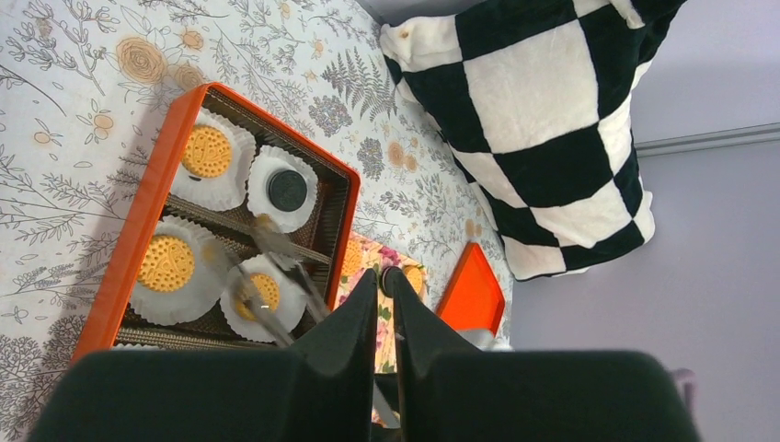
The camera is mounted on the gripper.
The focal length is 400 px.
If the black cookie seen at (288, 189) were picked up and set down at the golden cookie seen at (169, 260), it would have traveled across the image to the left.
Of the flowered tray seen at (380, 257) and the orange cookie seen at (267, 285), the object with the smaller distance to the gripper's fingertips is the orange cookie.
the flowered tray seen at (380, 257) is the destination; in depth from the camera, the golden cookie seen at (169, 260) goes farther
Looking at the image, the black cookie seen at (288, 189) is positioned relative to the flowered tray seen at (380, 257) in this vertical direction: up.
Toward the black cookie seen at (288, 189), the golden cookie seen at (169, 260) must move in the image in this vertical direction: up.
